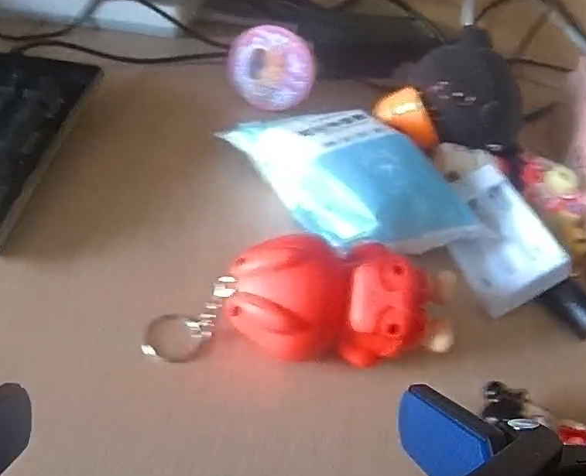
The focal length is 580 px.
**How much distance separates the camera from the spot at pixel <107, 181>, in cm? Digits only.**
29.8

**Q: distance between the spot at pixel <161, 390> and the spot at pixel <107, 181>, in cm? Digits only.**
13.0

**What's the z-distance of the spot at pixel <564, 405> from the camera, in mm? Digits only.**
242

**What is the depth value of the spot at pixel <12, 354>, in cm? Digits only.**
21.2

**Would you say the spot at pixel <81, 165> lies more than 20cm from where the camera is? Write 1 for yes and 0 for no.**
1

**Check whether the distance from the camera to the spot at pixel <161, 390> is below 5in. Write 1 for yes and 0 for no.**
0

